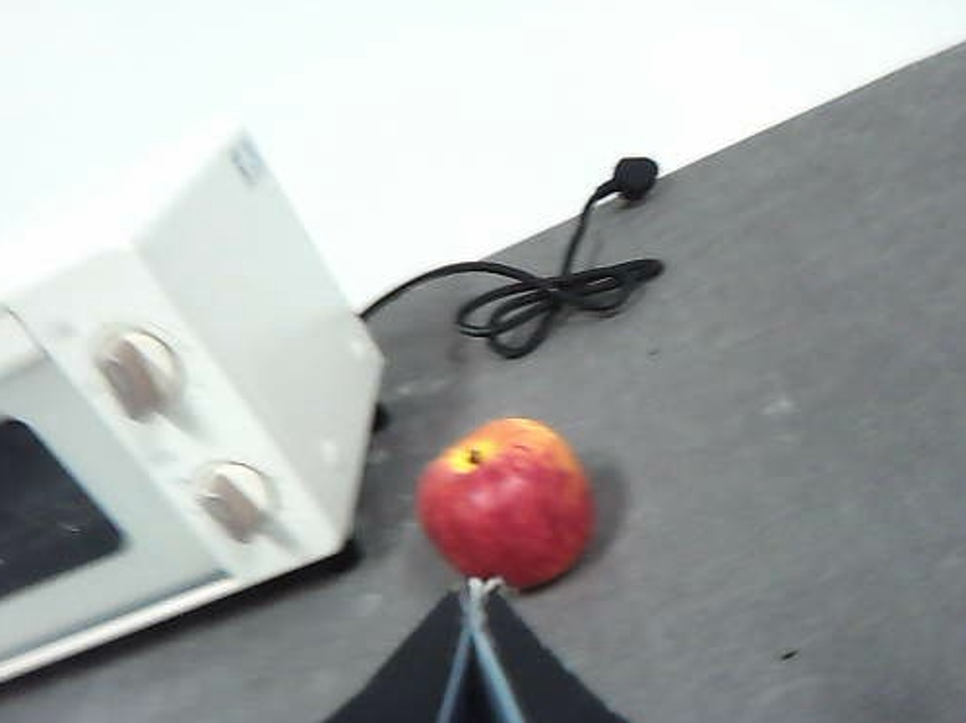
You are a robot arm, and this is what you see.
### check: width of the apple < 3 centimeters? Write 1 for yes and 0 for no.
0

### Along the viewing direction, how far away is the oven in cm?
39.8 centimeters

